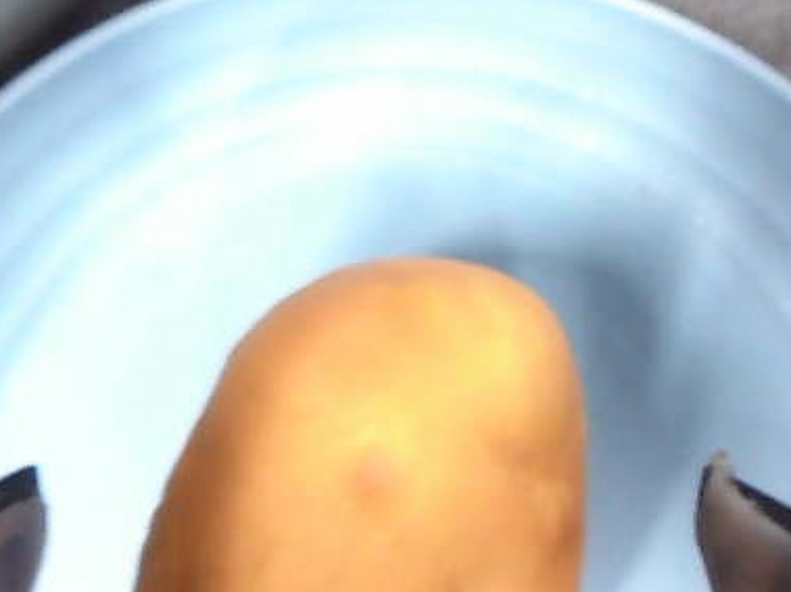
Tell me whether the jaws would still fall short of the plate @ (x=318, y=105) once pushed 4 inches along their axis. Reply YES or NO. NO
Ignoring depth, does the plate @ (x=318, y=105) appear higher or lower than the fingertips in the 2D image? higher
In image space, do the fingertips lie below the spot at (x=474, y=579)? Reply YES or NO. NO
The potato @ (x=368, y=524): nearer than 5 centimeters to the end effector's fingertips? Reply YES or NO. YES
